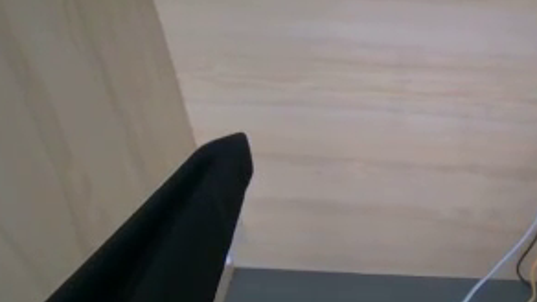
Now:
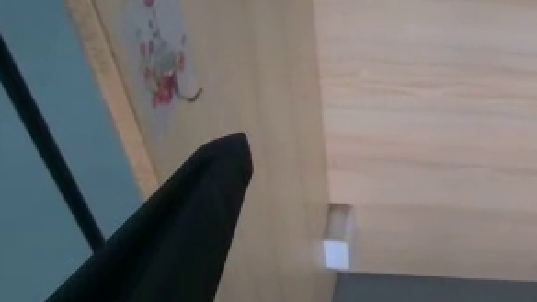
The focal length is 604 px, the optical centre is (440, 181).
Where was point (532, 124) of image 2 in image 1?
[393, 116]
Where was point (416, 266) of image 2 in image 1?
[312, 258]
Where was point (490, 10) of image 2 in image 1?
[324, 1]
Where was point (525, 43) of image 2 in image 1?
[366, 34]
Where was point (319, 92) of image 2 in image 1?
[174, 84]
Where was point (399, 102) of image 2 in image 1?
[257, 93]
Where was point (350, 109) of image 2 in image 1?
[211, 100]
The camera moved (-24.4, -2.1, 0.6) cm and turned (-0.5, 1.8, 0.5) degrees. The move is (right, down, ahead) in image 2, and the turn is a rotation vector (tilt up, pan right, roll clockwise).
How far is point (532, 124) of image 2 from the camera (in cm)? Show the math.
In image 1: (393, 116)
Lens distortion: small
With the camera's turn undone = (393, 116) rotated by (0.5, -1.8, -0.5) degrees = (373, 111)
Shift in x = 373 − 532 = -159 px
Pixels from centre = 373 − 440 = -67 px
Depth = (focal length × move right − pixels from centre × move ahead) ÷ shift = (604 × (-24.4) − (-67) × 0.6) ÷ (-159) = (-14737.6 − (-40.2)) ÷ (-159) = -14697.4 ÷ (-159) = 92.4 cm
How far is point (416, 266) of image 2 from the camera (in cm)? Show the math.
In image 1: (312, 258)
Lens distortion: small
With the camera's turn undone = (312, 258) rotated by (0.5, -1.8, -0.5) degrees = (293, 254)
Shift in x = 293 − 416 = -123 px
Pixels from centre = 293 − 440 = -147 px
Depth = (focal length × move right − pixels from centre × move ahead) ÷ shift = (604 × (-24.4) − (-147) × 0.6) ÷ (-123) = (-14737.6 − (-88.2)) ÷ (-123) = -14649.4 ÷ (-123) = 119.1 cm
